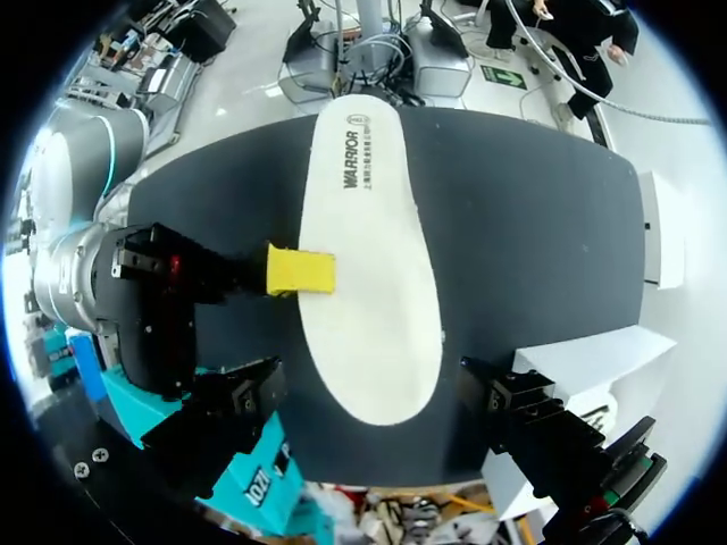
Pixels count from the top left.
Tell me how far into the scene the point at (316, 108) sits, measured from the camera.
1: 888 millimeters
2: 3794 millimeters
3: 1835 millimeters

1

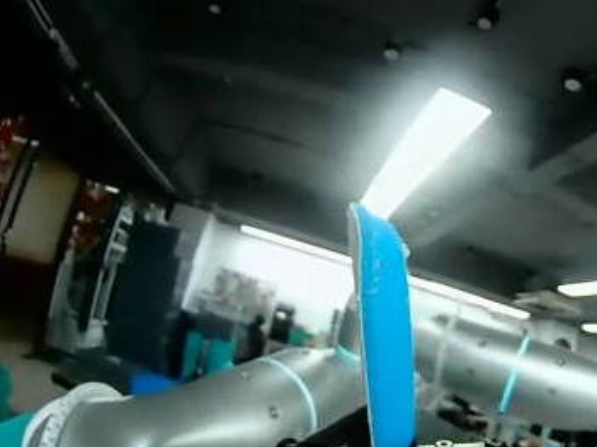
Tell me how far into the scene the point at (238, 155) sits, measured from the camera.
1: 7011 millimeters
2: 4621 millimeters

2

